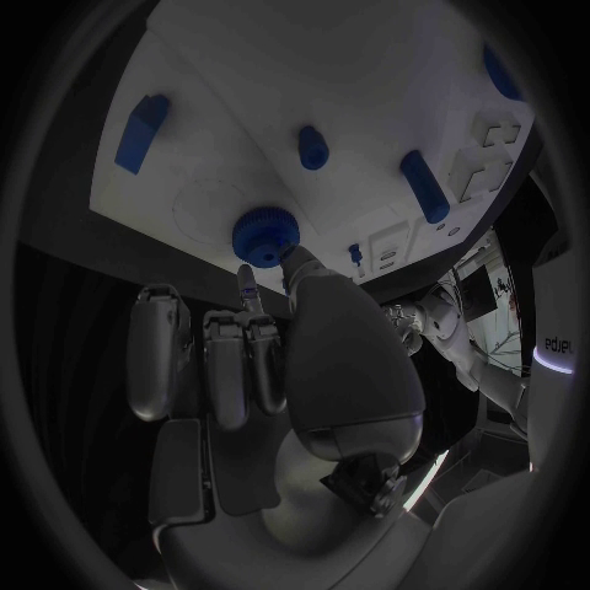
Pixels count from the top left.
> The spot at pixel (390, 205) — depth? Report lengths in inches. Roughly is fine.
I'd say 5 inches.
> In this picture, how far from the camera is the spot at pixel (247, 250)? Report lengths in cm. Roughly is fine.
Roughly 13 centimetres from the viewpoint.
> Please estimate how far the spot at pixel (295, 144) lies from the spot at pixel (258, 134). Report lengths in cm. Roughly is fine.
Close to 2 centimetres.
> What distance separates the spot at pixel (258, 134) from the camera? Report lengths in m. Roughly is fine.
Around 0.06 metres.
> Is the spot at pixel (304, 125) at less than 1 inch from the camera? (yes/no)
No
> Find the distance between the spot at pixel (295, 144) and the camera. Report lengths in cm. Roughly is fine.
I'd estimate 7 centimetres.
